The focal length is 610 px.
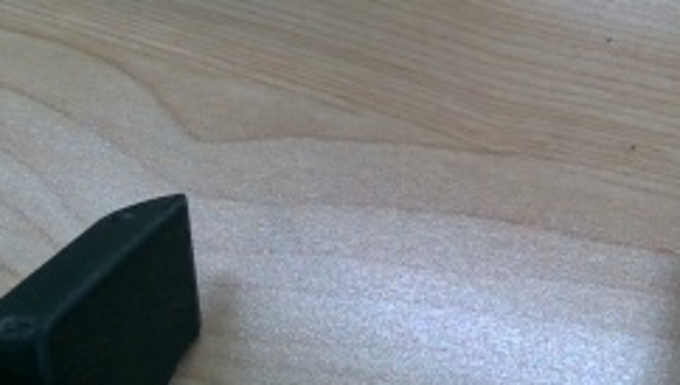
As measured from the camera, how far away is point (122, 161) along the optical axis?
0.119 metres

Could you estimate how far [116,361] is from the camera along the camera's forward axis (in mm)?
70

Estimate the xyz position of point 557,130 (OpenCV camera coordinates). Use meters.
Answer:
(0.042, -0.012, 0.114)

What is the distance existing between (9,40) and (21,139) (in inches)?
1.04

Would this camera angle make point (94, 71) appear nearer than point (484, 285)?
No

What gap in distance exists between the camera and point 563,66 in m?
0.120

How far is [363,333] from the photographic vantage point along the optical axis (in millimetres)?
99

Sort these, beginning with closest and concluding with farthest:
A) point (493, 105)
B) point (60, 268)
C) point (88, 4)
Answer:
point (60, 268), point (493, 105), point (88, 4)

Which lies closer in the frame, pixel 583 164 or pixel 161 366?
pixel 161 366

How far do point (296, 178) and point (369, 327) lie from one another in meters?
0.031

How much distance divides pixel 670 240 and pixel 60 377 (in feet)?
0.308

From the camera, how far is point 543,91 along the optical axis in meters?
0.118

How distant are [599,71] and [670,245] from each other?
39 mm

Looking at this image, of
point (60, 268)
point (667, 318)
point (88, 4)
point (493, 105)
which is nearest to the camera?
point (60, 268)

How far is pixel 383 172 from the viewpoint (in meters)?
0.113

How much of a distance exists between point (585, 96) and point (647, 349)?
5.0 cm

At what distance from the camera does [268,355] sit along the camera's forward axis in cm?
9.9

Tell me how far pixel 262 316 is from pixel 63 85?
66mm

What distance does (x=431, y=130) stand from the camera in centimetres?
11.6

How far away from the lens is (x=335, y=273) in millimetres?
105

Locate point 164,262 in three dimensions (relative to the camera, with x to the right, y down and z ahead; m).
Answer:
(-0.022, 0.009, 0.081)

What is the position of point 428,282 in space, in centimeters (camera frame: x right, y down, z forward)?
(1.5, 1.5, 10.2)

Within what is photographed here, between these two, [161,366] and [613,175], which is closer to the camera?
[161,366]
